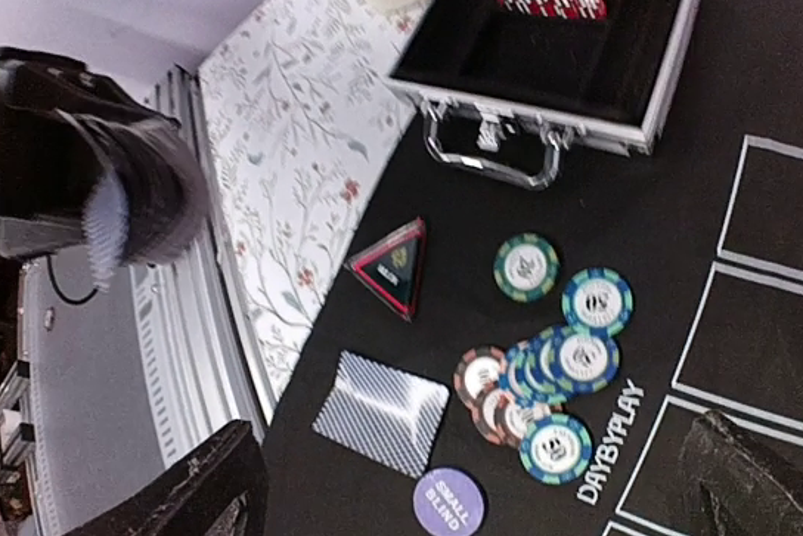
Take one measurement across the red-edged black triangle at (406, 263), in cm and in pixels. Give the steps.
True size ≈ 4.8 cm
Endpoints: (377, 293), (425, 245)
Apparent size = √((425 - 377)² + (293 - 245)²) = 68 px
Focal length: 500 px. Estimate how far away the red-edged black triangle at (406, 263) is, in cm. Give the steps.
Depth = focal length · true size / apparent size = 500 · 4.8 / 68 = 35.3 cm
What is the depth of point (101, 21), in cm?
52.9
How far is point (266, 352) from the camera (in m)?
0.367
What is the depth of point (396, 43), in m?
0.433
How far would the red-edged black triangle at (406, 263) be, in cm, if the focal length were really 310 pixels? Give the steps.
Depth = focal length · true size / apparent size = 310 · 4.8 / 68 = 21.9 cm
